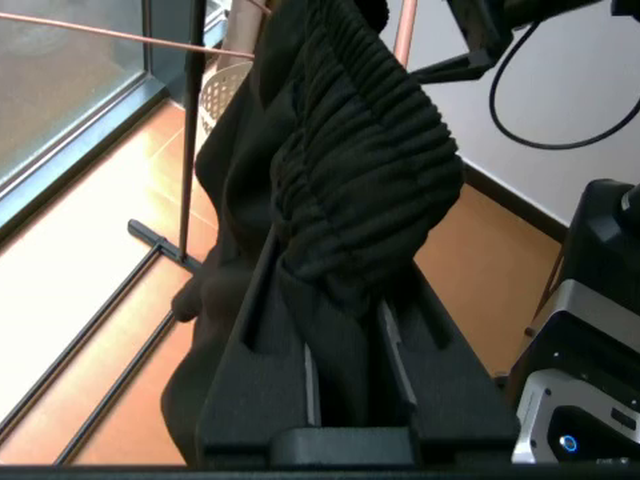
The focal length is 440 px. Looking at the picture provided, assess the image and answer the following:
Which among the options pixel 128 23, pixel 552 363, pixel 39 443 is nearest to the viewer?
pixel 552 363

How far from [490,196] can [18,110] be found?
168.0cm

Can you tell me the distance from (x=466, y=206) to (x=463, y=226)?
0.098 m

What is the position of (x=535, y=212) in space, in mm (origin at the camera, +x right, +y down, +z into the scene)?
(863, -110, 1786)

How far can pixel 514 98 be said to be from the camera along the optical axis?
1.478 m

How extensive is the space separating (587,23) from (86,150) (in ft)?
4.972

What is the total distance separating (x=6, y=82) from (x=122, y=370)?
31.15 inches

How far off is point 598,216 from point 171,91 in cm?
143.6

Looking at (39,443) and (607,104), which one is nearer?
(39,443)

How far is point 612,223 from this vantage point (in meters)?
0.608

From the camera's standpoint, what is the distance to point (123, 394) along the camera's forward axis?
3.679ft

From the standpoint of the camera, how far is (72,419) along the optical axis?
1059mm

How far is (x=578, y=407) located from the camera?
1.575 ft

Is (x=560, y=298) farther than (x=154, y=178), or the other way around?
(x=154, y=178)

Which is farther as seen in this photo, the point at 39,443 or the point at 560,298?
the point at 39,443

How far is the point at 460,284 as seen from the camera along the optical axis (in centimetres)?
160.4

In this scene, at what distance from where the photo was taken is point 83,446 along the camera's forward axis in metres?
1.043

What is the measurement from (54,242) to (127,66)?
2.090 feet

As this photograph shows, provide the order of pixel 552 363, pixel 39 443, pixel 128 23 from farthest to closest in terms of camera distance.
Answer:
pixel 128 23, pixel 39 443, pixel 552 363

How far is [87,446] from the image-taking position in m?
1.045

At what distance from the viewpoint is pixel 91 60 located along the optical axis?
1.268 m

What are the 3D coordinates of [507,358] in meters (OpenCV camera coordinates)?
(0.635, 0.402, 1.505)

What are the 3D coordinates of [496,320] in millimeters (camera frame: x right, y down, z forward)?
(626, 287, 1574)
